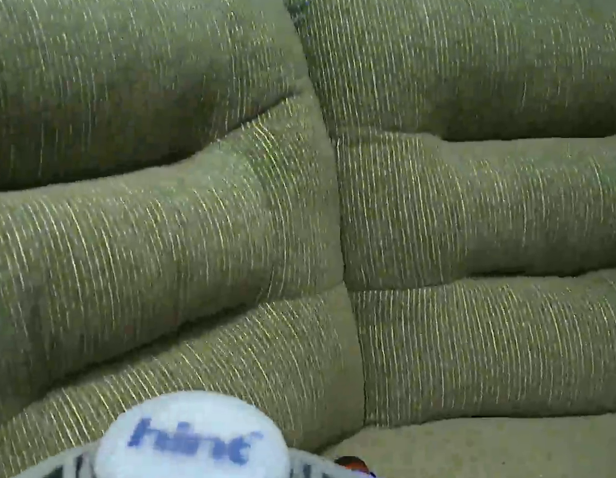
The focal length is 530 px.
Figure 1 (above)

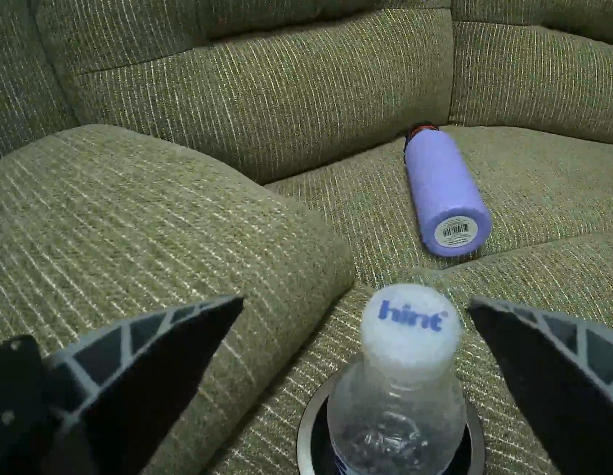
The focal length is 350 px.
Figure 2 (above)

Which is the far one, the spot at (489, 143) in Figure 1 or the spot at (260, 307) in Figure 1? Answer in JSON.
{"result": "spot at (489, 143) in Figure 1"}
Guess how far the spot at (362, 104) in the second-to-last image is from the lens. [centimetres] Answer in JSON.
{"result_cm": 77.9}
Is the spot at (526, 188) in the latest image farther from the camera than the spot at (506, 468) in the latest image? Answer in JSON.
{"result": true}
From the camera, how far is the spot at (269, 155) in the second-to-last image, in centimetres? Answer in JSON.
{"result_cm": 66.6}
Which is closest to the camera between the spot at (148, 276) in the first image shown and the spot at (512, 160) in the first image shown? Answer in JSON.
{"result": "spot at (148, 276) in the first image shown"}
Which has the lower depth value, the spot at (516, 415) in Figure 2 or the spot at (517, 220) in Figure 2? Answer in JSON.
{"result": "spot at (516, 415) in Figure 2"}
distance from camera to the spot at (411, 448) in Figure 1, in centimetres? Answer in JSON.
{"result_cm": 69.8}
